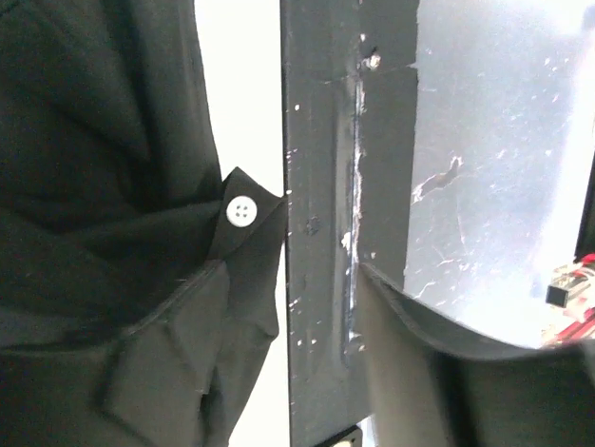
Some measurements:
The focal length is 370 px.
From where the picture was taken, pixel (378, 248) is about 326 millimetres away.
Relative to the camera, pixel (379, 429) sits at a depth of 95 millimetres.
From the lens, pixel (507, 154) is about 422 millimetres away.
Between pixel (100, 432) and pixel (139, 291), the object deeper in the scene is pixel (139, 291).
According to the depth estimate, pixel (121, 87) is 169 millimetres from the camera.
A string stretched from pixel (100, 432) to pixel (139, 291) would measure 102 millimetres.
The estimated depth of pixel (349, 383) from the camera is 344 millimetres.
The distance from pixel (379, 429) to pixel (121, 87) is 171 millimetres.
